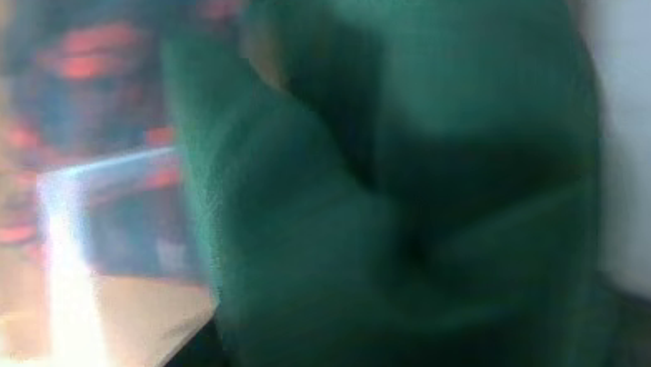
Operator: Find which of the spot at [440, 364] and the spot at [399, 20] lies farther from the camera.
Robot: Probably the spot at [399, 20].
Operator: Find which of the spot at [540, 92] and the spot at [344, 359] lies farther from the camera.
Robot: Probably the spot at [540, 92].
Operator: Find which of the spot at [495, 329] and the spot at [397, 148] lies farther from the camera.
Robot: Probably the spot at [397, 148].
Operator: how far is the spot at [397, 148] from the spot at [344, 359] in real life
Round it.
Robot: It comes to 0.05 m.
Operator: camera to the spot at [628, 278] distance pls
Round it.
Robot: Around 0.13 m.
